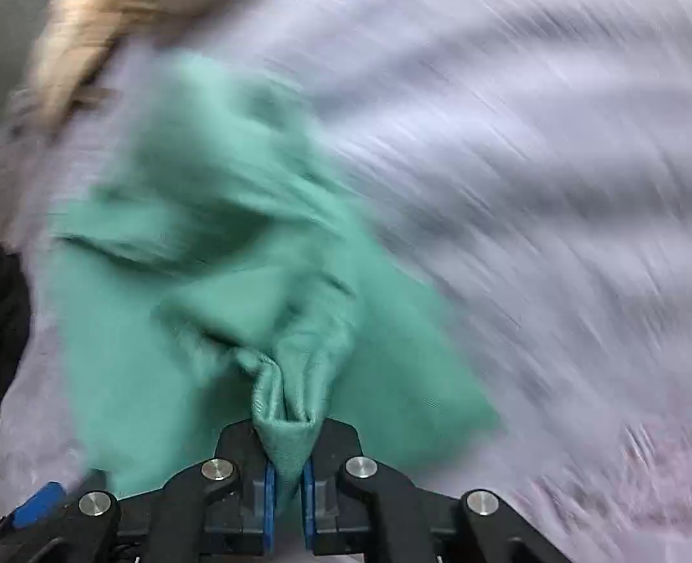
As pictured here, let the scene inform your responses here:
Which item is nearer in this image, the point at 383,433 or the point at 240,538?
the point at 240,538

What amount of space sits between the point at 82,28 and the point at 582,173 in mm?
765

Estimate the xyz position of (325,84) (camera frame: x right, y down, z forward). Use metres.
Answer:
(-0.010, -0.125, 0.229)

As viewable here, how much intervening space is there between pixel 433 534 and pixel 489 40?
21.9cm

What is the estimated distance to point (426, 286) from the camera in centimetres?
16.9

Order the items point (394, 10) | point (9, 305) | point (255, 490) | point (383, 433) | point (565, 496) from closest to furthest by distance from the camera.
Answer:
point (255, 490)
point (565, 496)
point (383, 433)
point (394, 10)
point (9, 305)

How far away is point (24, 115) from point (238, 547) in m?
1.335

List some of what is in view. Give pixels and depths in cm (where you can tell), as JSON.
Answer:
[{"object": "green garment", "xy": [229, 264]}, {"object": "bedspread", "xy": [584, 173], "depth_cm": 14.2}]

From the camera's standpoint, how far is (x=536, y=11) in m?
0.160

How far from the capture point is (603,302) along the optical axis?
0.429ft

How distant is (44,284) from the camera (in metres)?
0.452

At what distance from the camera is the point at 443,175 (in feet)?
0.575

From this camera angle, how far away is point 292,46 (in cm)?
25.2

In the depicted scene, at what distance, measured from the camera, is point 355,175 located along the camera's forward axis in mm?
201

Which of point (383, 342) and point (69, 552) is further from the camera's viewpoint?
point (383, 342)

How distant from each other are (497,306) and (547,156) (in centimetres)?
6.9

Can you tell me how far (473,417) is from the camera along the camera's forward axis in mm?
140

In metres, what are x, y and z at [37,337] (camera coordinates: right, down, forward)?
(-0.417, 0.077, 0.416)
